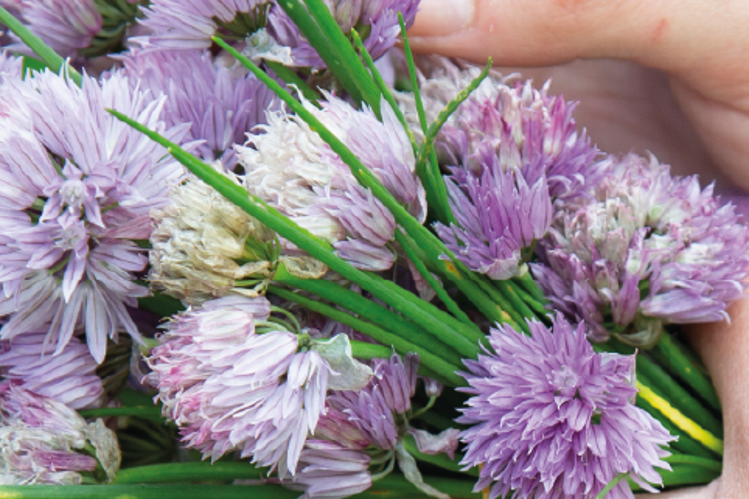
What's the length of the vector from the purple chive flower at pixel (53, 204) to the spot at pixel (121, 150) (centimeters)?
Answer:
1.5 centimeters
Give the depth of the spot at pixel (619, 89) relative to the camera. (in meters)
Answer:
0.495 meters
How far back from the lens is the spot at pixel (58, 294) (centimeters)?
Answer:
37.3 centimeters
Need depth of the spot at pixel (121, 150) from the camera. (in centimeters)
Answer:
36.6 centimeters
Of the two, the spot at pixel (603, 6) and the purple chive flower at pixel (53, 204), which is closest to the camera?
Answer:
the purple chive flower at pixel (53, 204)
